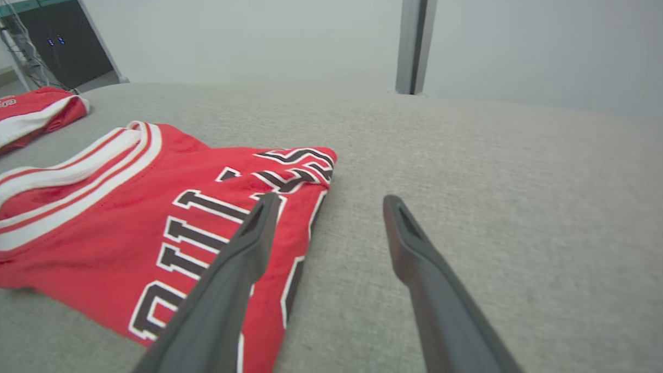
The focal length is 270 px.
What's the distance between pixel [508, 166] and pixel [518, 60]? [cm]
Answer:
approx. 44.9 centimetres
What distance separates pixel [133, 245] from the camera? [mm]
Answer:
approx. 144 millimetres
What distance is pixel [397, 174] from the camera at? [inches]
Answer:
approx. 8.6 inches
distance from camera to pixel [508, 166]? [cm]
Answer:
approx. 21.7 centimetres
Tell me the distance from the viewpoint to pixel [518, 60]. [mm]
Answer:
approx. 521 millimetres
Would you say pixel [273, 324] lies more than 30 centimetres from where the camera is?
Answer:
no
